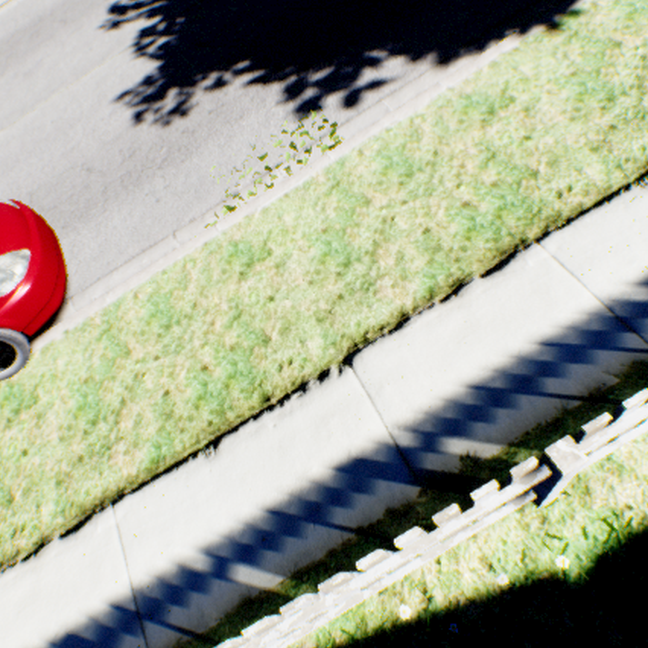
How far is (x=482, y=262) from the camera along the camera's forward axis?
155 inches

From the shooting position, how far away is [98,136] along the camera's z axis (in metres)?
6.53

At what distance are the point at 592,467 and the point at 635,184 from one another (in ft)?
7.31

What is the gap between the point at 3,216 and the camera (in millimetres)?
4827

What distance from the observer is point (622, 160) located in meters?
3.97

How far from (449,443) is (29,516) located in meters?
3.55

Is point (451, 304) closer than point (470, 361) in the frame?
No

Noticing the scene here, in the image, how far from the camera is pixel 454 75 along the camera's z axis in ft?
16.2

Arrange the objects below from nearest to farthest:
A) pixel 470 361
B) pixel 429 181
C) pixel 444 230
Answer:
pixel 470 361 < pixel 444 230 < pixel 429 181

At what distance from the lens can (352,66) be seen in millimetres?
5632

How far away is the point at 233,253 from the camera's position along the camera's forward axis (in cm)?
475

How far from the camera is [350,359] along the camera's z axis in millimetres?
3897

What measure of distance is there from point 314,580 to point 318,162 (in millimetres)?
3765

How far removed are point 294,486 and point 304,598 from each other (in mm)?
1454

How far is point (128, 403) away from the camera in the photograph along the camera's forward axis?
432 cm

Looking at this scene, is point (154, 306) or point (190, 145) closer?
point (154, 306)

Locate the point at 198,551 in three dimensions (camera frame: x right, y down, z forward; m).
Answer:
(-0.93, 1.67, 3.57)

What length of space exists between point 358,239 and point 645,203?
223 centimetres

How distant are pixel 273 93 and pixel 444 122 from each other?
7.46 ft

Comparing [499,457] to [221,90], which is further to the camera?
[221,90]

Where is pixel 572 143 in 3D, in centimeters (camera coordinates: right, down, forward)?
(210, -153, 417)

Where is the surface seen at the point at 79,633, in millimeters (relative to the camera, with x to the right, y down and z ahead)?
(-1803, 2282, 3559)

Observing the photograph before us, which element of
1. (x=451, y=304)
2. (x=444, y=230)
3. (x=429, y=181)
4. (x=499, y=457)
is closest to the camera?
(x=499, y=457)
